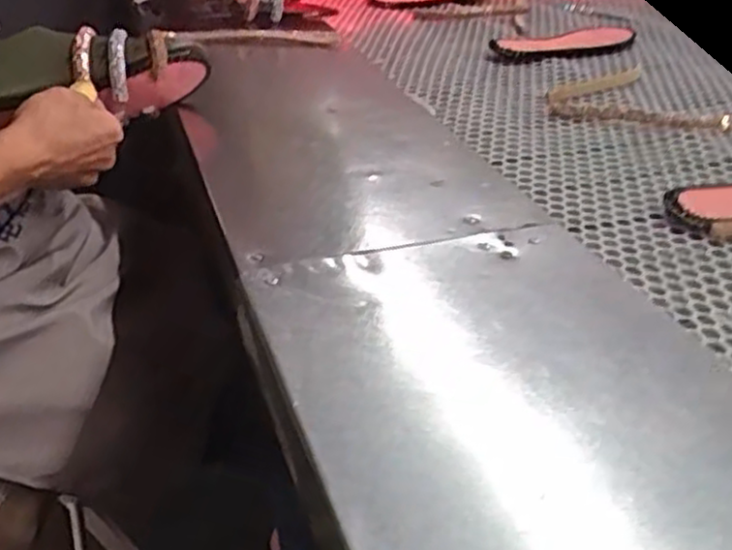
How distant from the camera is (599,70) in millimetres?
923

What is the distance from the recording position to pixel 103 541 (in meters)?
1.20

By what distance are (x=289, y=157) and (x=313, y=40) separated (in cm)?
34.6

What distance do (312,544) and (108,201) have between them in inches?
25.12

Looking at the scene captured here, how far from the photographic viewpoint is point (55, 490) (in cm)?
65.7

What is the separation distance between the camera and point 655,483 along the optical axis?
342 millimetres

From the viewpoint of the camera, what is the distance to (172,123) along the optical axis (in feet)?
2.56

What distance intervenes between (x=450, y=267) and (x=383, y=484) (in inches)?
7.90

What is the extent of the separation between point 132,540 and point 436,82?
87.3cm

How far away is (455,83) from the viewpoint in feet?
2.83

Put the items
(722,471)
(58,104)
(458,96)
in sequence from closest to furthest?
(722,471) < (58,104) < (458,96)

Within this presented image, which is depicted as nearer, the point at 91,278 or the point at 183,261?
the point at 91,278

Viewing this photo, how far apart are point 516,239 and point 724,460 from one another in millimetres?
231

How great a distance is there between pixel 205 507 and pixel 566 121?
86.1cm

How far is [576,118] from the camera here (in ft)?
2.52

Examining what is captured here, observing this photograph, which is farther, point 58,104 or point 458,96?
point 458,96

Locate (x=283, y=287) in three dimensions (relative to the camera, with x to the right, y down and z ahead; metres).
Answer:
(-0.053, 0.008, 0.486)

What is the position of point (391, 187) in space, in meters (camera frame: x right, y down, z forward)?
(0.020, -0.070, 0.609)

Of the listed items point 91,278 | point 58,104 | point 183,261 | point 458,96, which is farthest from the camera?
point 183,261

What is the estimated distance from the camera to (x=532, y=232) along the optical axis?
0.55 metres

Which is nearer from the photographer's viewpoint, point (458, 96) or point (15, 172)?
point (15, 172)

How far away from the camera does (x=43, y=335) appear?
623 millimetres

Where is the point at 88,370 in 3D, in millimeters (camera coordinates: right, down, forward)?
(-232, 80, 640)
